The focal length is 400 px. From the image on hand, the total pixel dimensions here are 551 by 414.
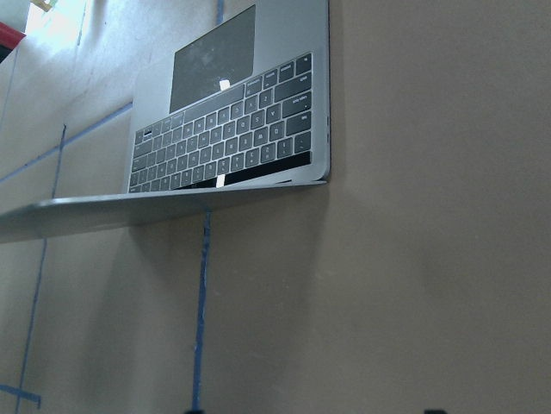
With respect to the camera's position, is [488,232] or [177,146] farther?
[177,146]

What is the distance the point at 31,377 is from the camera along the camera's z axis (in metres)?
0.570

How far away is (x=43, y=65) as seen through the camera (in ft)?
2.876

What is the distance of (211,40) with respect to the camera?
1.491ft

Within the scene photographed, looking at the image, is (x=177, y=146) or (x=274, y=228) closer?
(x=274, y=228)

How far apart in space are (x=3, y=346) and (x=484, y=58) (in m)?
0.790

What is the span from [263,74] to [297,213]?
0.146 meters

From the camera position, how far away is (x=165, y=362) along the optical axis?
0.391 m

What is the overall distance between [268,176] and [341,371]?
6.50 inches

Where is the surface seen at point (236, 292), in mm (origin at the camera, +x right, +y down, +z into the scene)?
(-36, 77, 351)

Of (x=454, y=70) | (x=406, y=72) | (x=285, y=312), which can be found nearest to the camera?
(x=454, y=70)

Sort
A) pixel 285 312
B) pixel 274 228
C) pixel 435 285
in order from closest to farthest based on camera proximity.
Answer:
1. pixel 435 285
2. pixel 285 312
3. pixel 274 228

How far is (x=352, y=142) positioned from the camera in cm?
30.8

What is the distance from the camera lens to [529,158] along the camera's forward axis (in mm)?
228

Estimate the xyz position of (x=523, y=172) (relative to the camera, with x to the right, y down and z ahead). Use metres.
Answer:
(0.142, -0.019, 0.229)

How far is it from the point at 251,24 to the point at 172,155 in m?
0.165

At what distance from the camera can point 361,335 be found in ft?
0.883

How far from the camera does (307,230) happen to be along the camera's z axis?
1.039 feet

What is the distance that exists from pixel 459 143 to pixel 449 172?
2.0 cm

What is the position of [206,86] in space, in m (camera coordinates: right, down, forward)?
(-0.078, -0.131, 0.440)

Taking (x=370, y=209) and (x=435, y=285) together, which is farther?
(x=370, y=209)

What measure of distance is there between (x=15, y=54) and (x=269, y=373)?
3.768ft

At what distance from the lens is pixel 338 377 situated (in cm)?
27.3
